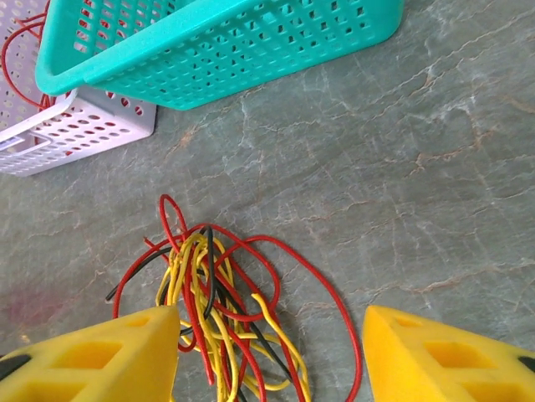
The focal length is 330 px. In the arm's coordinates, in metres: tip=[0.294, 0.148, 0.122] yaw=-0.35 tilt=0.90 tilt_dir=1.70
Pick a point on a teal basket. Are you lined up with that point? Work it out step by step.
Teal basket: at (180, 54)
Going straight down, the gripper lands at: (369, 313)
Gap right in the image ≈ -0.077 m
Gap up in the image ≈ 0.149 m
Image right, in the arm's axes = (cos(yaw), sin(yaw)) = (cos(-0.35), sin(-0.35)) = (0.939, -0.343)
Image up, in the arm's axes = (-sin(yaw), cos(yaw)) = (0.343, 0.939)
Move = gap right × image right + gap up × image up = -0.077 × (0.939, -0.343) + 0.149 × (0.343, 0.939) = (-0.021, 0.166) m
Target = tip + move = (0.294, 0.148) + (-0.021, 0.166) = (0.273, 0.314) m
Length of the move = √((-0.021)² + 0.166²) = 0.167 m
Lined up (within 0.02 m)? 0.167 ≥ 0.02, so no
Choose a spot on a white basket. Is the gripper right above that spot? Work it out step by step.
White basket: at (89, 121)
Going straight down, the gripper lands at: (369, 313)
Gap right in the image ≈ -0.205 m
Gap up in the image ≈ 0.153 m
Image right, in the arm's axes = (cos(yaw), sin(yaw)) = (cos(-0.35), sin(-0.35)) = (0.939, -0.343)
Image up, in the arm's axes = (-sin(yaw), cos(yaw)) = (0.343, 0.939)
Move = gap right × image right + gap up × image up = -0.205 × (0.939, -0.343) + 0.153 × (0.343, 0.939) = (-0.140, 0.214) m
Target = tip + move = (0.294, 0.148) + (-0.140, 0.214) = (0.154, 0.362) m
Length of the move = √((-0.140)² + 0.214²) = 0.256 m
Lined up (within 0.02 m)? 0.256 ≥ 0.02, so no
